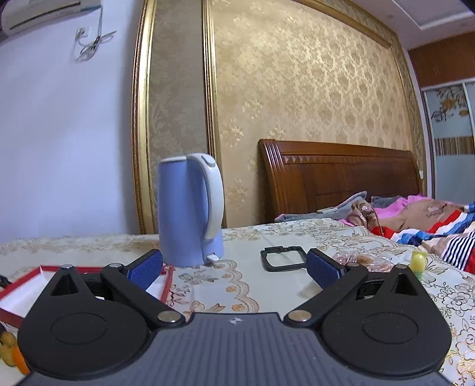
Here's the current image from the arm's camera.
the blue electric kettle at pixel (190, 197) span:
9.1 inches.
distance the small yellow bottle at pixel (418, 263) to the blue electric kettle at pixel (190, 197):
17.4 inches.
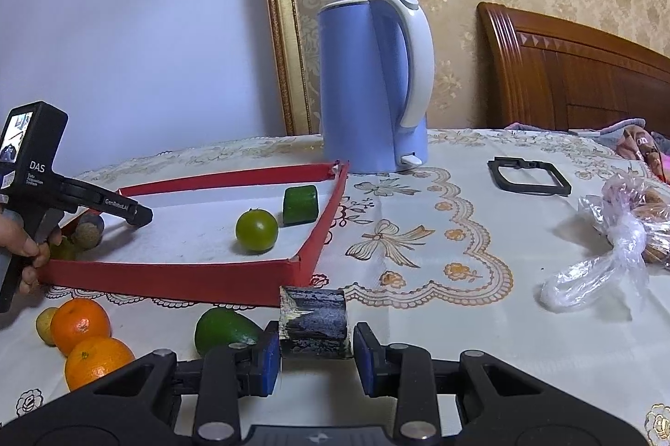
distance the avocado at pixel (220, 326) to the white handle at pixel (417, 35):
13.2 inches.
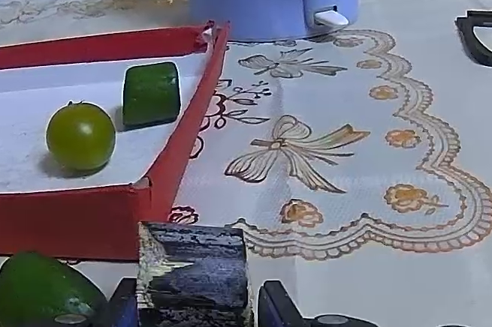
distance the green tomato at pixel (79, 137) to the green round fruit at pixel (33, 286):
4.8 inches.
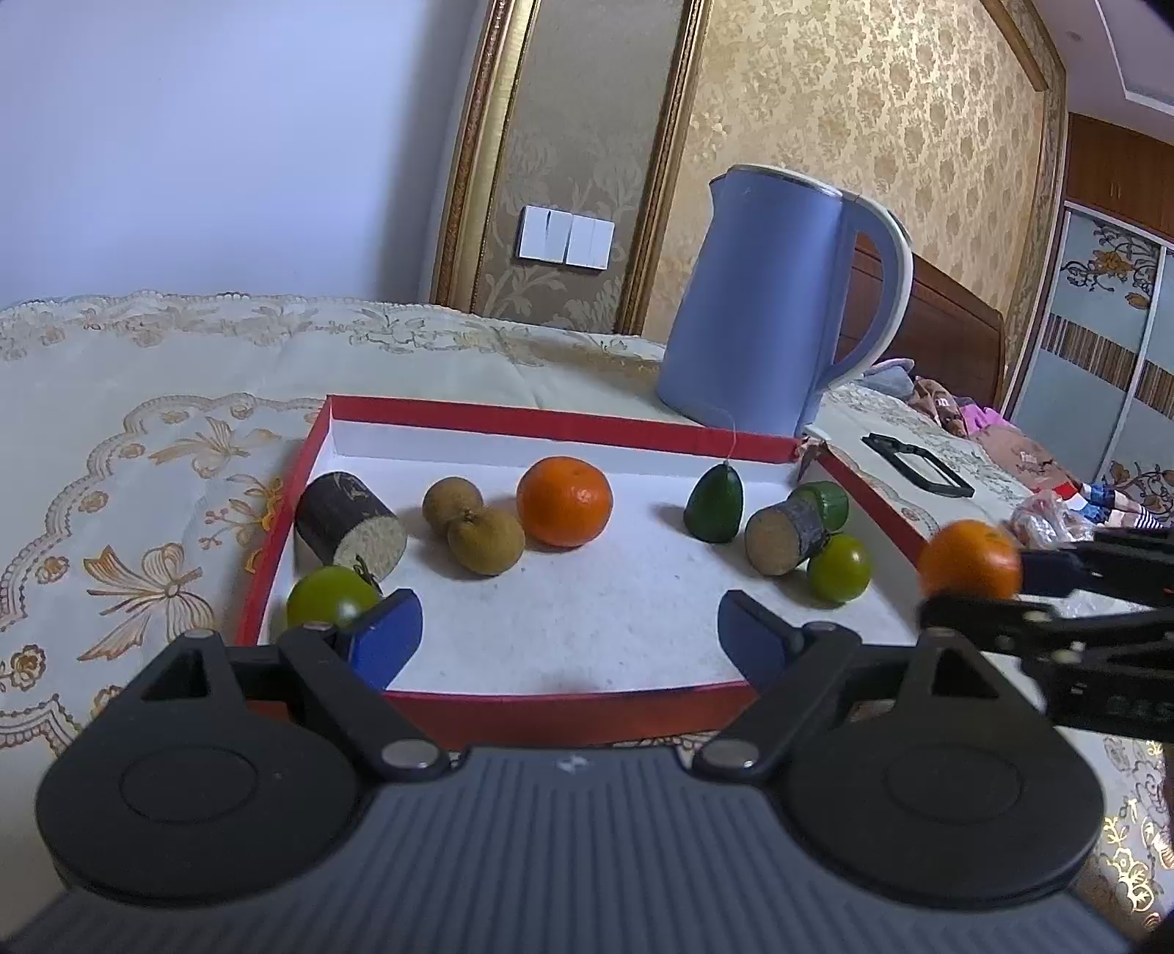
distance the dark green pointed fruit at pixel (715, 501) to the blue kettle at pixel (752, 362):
7.6 inches.
